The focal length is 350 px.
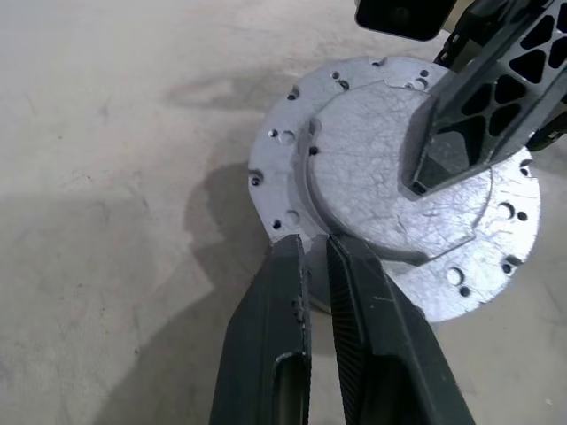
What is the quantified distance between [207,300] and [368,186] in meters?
0.07

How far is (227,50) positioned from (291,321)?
0.19m

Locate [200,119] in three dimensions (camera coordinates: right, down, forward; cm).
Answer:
(-4.2, -4.8, 17.6)

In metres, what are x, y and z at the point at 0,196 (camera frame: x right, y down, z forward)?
(-0.114, -0.007, 0.139)

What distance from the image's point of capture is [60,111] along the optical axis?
0.17 meters

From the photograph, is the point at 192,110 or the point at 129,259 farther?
the point at 192,110

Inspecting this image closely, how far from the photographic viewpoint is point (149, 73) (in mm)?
191

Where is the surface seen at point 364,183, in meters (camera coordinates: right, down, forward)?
(0.025, -0.009, 0.107)

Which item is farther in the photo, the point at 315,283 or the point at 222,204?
the point at 222,204

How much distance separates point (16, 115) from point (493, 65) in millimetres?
197

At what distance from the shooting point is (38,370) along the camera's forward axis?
106 mm

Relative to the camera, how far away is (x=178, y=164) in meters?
0.16

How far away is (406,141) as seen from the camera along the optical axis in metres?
0.11

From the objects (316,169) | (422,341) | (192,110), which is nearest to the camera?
(422,341)

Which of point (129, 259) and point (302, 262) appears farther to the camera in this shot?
point (129, 259)

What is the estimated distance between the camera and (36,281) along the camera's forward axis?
12.1 centimetres

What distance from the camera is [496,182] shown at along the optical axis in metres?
0.11

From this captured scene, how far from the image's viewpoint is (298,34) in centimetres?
23.2

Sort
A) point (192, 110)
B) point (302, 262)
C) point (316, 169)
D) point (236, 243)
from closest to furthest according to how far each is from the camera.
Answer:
point (302, 262) < point (316, 169) < point (236, 243) < point (192, 110)

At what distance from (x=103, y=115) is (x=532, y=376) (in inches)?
8.20

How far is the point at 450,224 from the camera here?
0.340 ft

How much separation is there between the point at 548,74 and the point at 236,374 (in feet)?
0.36
